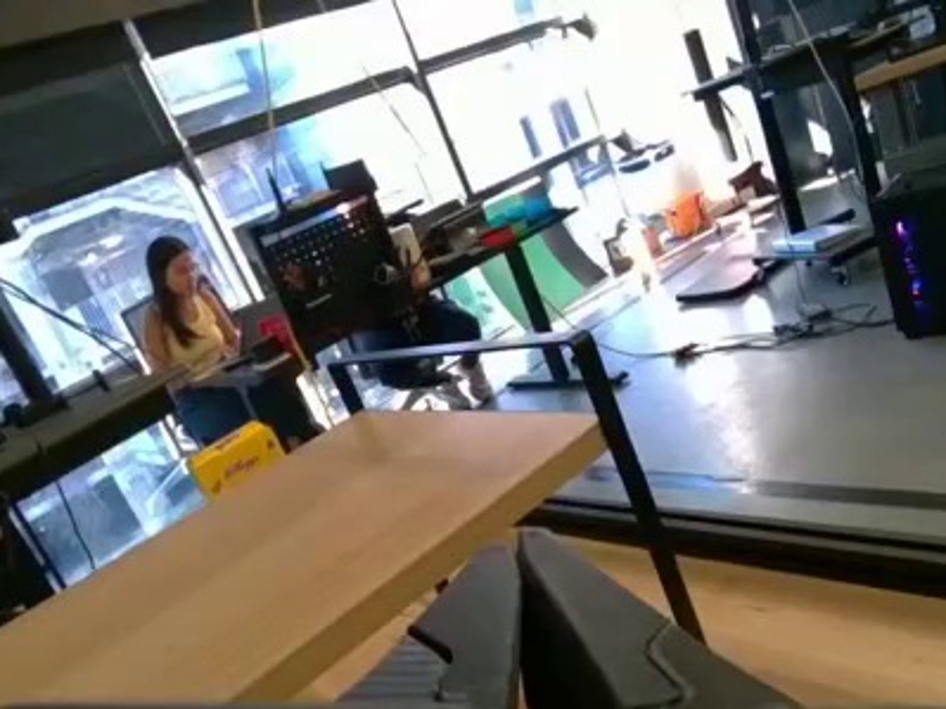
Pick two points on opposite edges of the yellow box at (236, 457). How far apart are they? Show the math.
Actual span ≈ 7.5 cm
Endpoints: (196, 482), (273, 435)
Span in the image = sqrt((273 - 196)^2 + (482 - 435)^2) = 90 px
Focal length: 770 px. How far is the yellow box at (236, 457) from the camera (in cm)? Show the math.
Depth = focal length * actual span / span in the image = 770 * 7.5 / 90 = 64.2 cm
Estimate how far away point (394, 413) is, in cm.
41.2
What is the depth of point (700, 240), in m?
3.614
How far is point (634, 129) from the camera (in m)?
3.556
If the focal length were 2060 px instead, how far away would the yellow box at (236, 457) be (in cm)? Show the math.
Depth = focal length * actual span / span in the image = 2060 * 7.5 / 90 = 171.7 cm
